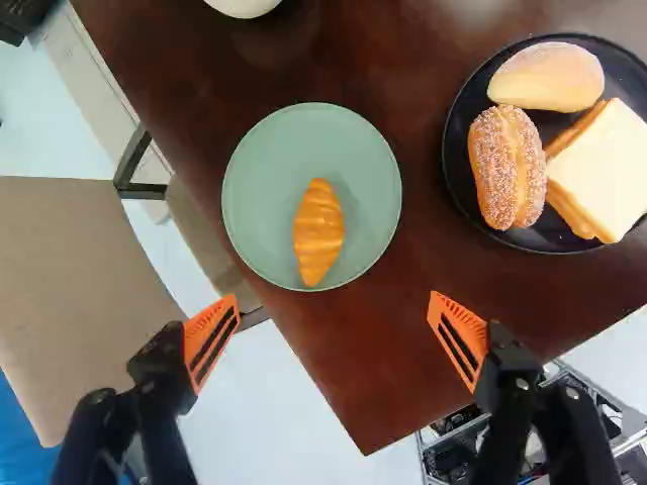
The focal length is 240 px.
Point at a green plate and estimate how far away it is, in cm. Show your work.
Pixel: (257, 202)
Edges: (221, 197), (401, 197)
Size in the image = 401 - 221 = 180 px
Actual size ~ 26.0 cm
Distance = focal length * actual size / size in the image = 240 * 26.0 / 180 = 34.7 cm
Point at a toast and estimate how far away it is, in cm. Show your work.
Pixel: (603, 167)
Edges: (596, 105), (596, 238)
Size in the image = 238 - 105 = 133 px
Actual size ~ 14.7 cm
Distance = focal length * actual size / size in the image = 240 * 14.7 / 133 = 26.5 cm
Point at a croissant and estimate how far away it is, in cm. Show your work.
Pixel: (318, 232)
Edges: (318, 178), (318, 283)
Size in the image = 283 - 178 = 105 px
Actual size ~ 14.0 cm
Distance = focal length * actual size / size in the image = 240 * 14.0 / 105 = 32.0 cm
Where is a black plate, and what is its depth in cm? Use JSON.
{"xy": [463, 151], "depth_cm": 30.6}
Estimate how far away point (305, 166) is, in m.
0.34
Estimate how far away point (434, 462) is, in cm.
73.9
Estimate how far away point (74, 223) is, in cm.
44.9
